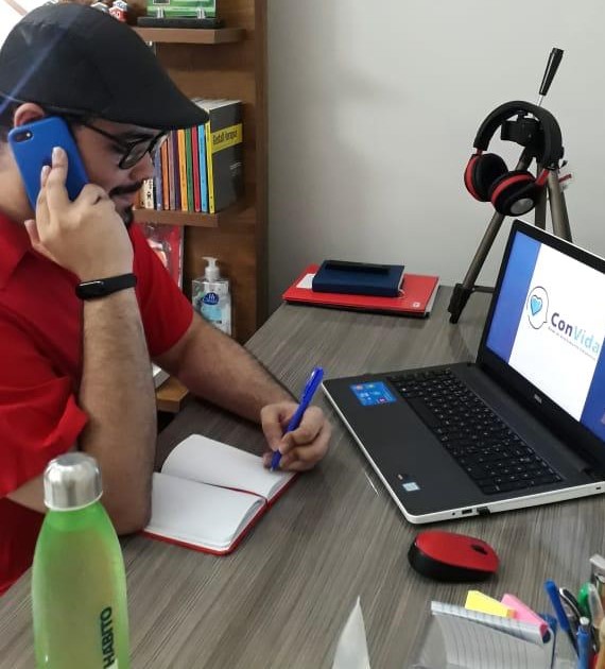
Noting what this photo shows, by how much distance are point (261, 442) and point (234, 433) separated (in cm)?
5

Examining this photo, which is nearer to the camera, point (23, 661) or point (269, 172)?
point (23, 661)

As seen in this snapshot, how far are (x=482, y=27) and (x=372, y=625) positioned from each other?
4.63 ft

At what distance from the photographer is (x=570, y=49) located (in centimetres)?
174

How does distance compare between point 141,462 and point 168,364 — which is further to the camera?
point 168,364

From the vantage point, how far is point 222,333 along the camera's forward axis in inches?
55.9

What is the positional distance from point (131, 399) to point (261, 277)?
105cm

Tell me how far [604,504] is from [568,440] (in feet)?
0.43

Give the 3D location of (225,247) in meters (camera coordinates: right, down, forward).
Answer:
(-0.19, -0.22, 2.01)

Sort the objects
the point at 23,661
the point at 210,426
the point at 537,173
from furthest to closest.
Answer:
the point at 537,173, the point at 210,426, the point at 23,661

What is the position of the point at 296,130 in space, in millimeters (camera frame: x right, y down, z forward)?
(-14, -506, 1973)

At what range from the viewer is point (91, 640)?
1.77 ft

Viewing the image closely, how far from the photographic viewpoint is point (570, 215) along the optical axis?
6.10 feet

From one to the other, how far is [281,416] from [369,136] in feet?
3.18

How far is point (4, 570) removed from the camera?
3.55ft

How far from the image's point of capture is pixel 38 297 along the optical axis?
1.09 meters

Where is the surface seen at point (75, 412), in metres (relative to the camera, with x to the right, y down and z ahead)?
(-0.28, 0.10, 0.99)

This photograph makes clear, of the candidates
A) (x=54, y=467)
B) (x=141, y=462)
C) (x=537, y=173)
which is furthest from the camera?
(x=537, y=173)

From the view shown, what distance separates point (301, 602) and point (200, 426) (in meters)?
0.44

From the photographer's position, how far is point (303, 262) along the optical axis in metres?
2.10

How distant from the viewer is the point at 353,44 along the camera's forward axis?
1857mm

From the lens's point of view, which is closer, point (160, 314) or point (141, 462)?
point (141, 462)

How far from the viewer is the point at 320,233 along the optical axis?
2.05 meters
